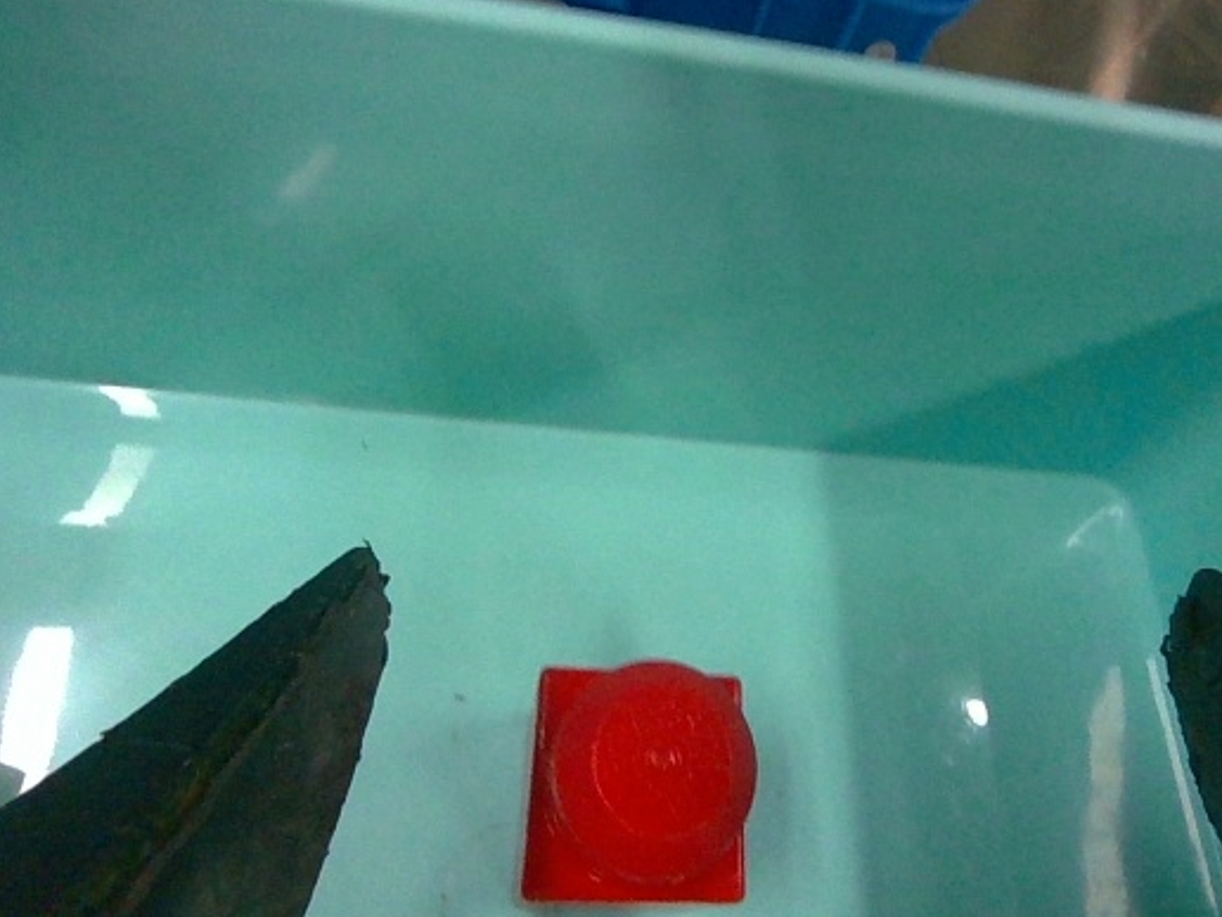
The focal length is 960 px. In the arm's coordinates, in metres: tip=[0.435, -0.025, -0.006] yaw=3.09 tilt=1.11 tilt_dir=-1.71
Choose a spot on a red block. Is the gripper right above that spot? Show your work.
Red block: pixel (640, 816)
Spot straight below the gripper: (715, 666)
Offset right in the image ≈ -0.010 m
Offset up in the image ≈ -0.019 m
Image right, in the arm's axes = (cos(yaw), sin(yaw)) = (cos(3.09), sin(3.09)) = (-0.999, 0.052)
Image up, in the arm's axes = (-sin(yaw), cos(yaw)) = (-0.052, -0.999)
Move = offset right × image right + offset up × image up = -0.010 × (-0.999, 0.052) + (-0.019) × (-0.052, -0.999) = (0.011, 0.018) m
Target = tip + move = (0.435, -0.025) + (0.011, 0.018) = (0.446, -0.007) m
Distance to move = √(0.011² + 0.018²) = 0.021 m
Lined up (within 0.02 m)? 0.021 ≥ 0.02, so no
